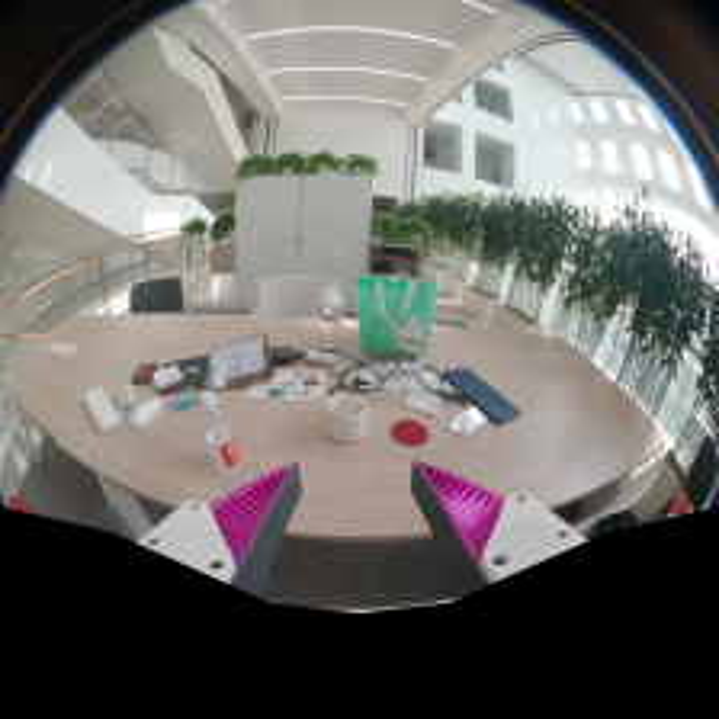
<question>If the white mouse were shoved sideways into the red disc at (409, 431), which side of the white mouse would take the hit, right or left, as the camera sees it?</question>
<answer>right</answer>
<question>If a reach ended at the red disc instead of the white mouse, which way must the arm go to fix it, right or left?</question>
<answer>left</answer>
